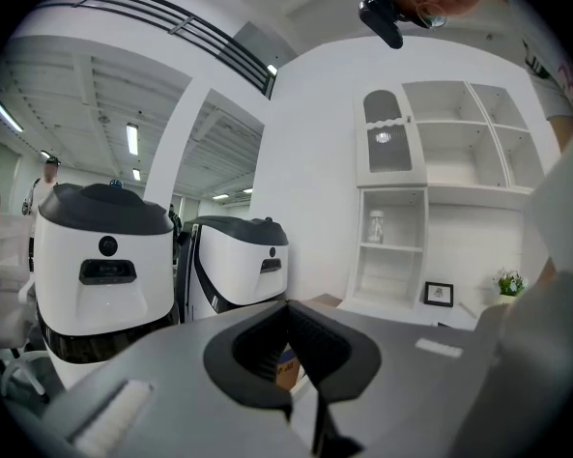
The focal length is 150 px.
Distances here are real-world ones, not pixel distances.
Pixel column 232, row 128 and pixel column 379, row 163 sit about 2.34 meters from each other.
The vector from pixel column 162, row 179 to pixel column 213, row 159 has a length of 2.59 meters.
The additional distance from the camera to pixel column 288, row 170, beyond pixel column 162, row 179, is 0.37 meters.
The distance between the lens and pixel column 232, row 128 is 2.01 meters.
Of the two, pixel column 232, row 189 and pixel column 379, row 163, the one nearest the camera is pixel column 379, row 163.
